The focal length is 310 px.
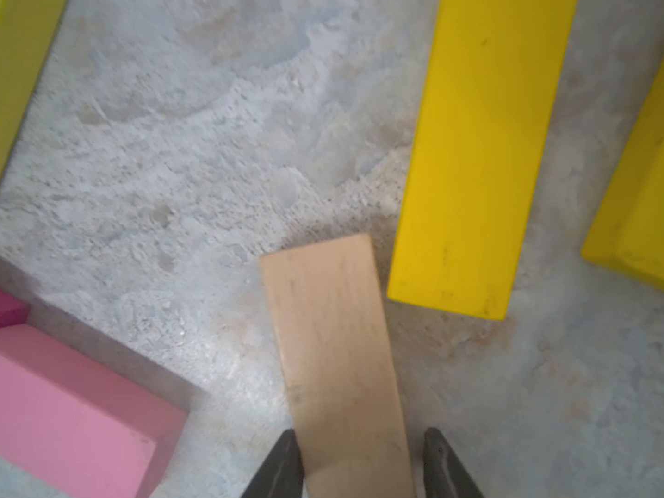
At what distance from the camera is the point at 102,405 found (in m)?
0.09

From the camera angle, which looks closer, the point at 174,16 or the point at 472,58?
the point at 472,58

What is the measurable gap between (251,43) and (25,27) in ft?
0.20

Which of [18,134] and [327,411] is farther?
[18,134]

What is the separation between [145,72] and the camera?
10.1 centimetres

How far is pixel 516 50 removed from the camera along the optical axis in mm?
71

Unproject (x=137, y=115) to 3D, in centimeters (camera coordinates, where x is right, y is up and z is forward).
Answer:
(-5.8, 3.7, 10.2)

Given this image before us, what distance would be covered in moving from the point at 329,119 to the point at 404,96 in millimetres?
22

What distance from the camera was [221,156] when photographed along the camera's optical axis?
9.9 centimetres

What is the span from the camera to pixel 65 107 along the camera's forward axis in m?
0.10

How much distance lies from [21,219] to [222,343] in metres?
0.07

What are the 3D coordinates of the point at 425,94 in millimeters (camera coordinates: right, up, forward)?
(23, 34, 75)

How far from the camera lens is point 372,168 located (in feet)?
0.30

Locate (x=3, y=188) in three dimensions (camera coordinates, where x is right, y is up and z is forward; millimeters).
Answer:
(-104, 18, 110)

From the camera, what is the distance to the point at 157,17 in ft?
0.33

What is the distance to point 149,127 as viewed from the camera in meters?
0.10

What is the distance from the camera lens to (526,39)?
0.07 m

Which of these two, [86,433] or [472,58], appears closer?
[472,58]

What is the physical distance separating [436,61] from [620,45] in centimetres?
5.4

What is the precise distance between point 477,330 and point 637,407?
52mm

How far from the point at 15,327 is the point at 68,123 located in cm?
6.2
